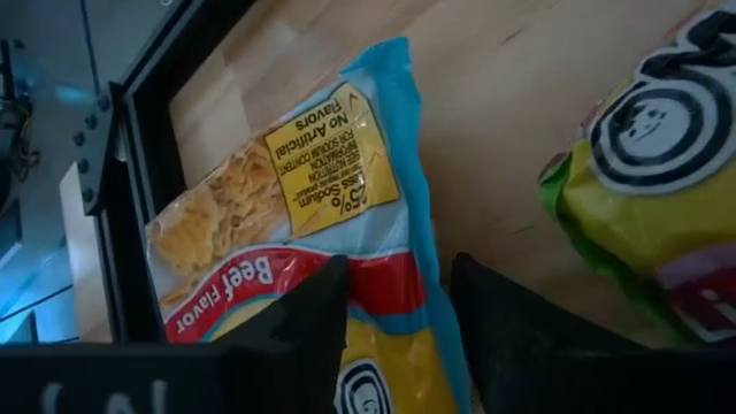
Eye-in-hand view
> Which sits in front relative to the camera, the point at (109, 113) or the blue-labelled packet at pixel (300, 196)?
The blue-labelled packet at pixel (300, 196) sits closer.
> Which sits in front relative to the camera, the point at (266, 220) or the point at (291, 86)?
The point at (266, 220) sits closer.
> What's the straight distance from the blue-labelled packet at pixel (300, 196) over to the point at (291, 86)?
It's about 6.0 cm.
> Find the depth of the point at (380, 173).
Depth: 9.5 cm.
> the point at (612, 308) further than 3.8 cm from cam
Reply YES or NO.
YES
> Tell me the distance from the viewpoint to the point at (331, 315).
It's roughly 7.8 cm from the lens.
